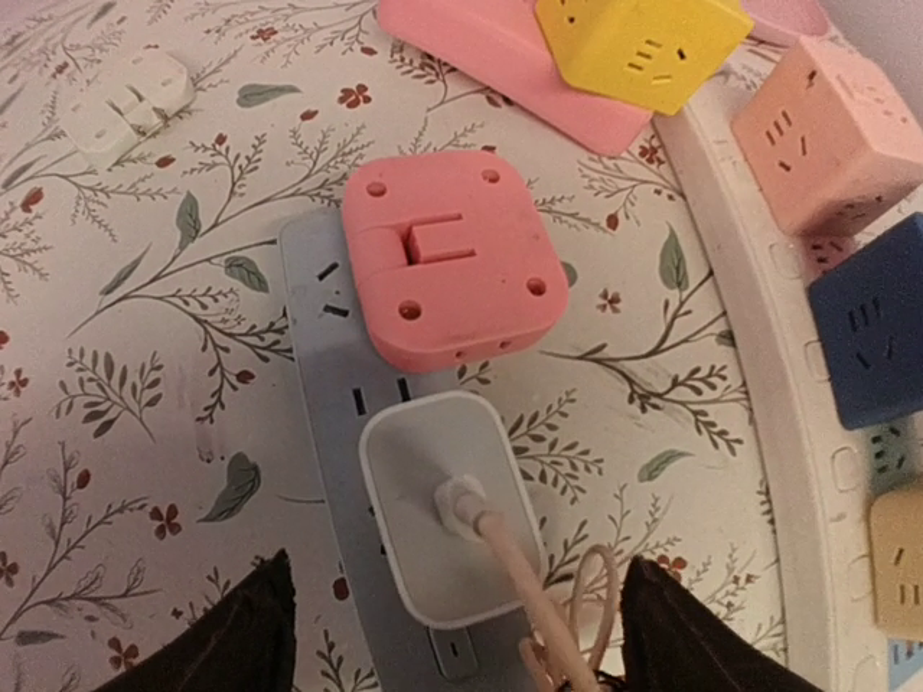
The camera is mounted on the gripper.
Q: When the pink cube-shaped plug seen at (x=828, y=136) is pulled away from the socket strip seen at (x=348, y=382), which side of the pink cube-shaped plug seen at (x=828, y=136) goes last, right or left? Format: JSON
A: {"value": "left"}
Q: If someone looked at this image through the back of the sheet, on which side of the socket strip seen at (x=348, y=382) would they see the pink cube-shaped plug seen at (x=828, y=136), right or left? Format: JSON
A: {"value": "left"}
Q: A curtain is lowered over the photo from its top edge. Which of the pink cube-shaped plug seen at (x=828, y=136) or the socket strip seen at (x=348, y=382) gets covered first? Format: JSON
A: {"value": "the pink cube-shaped plug"}
